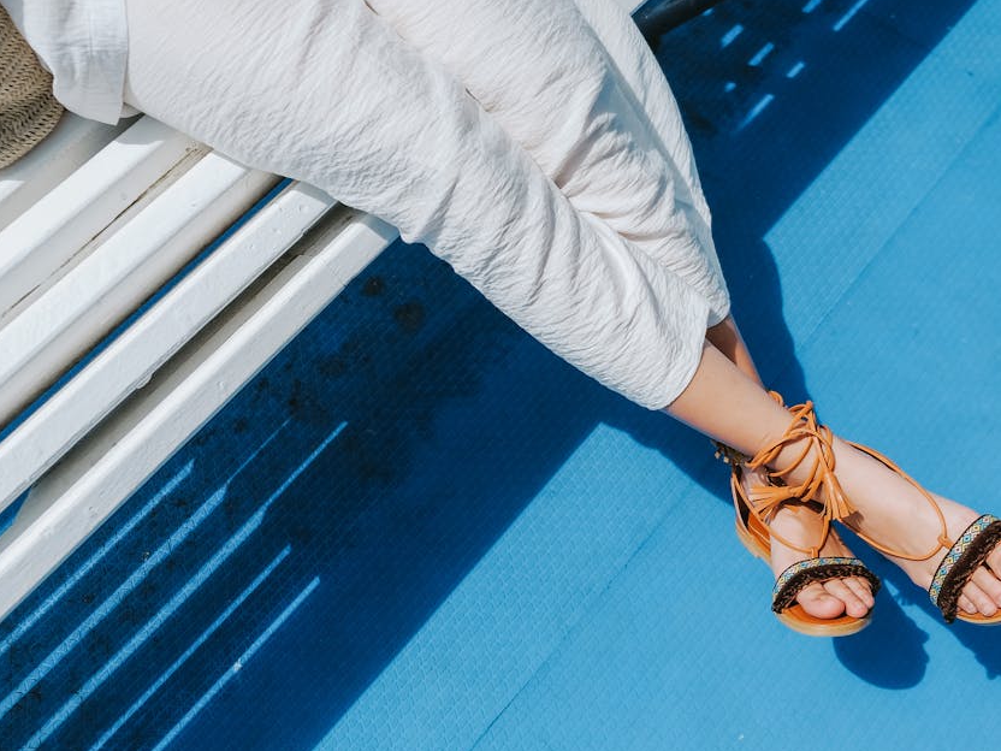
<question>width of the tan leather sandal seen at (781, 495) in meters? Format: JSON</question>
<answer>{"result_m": 0.11}</answer>
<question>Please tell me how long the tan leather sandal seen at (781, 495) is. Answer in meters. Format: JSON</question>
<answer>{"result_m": 0.23}</answer>
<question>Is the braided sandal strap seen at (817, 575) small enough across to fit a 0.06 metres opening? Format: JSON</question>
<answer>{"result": true}</answer>
